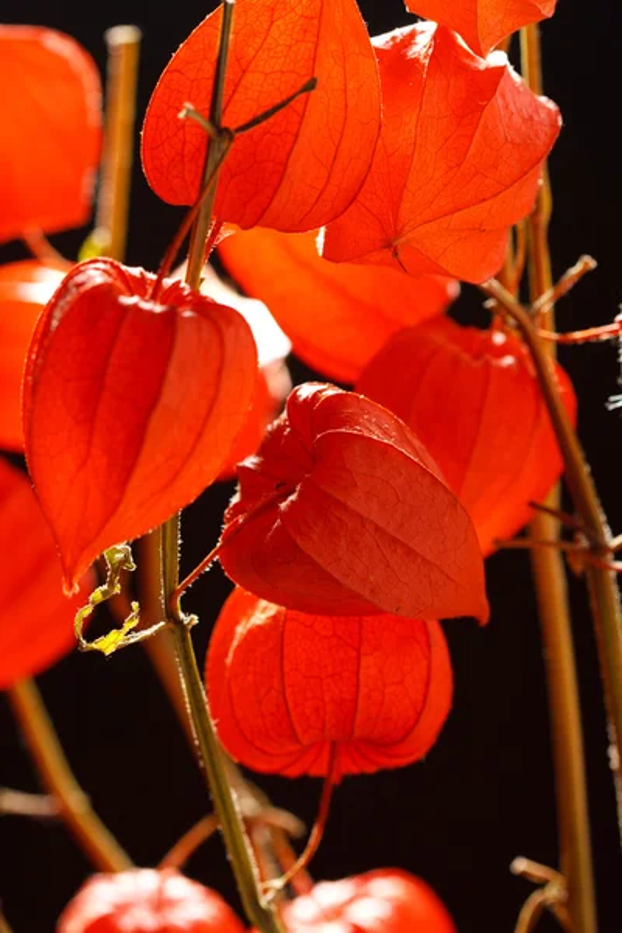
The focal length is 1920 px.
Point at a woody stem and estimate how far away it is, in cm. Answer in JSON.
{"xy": [118, 142], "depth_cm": 47.3}
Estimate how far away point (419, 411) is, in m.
0.373
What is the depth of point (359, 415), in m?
0.320
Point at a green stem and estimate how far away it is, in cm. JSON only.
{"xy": [223, 789], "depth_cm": 32.1}
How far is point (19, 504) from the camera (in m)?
0.464
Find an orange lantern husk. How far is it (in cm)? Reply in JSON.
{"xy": [327, 688], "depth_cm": 34.1}
